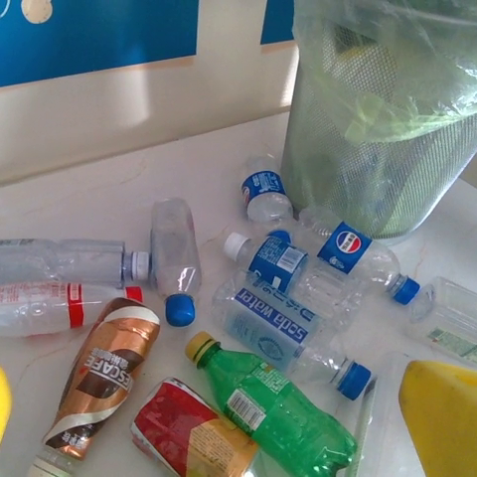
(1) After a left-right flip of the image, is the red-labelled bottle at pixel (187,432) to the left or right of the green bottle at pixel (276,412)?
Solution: right
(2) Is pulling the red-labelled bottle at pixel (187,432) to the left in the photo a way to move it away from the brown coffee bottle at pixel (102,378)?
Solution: no
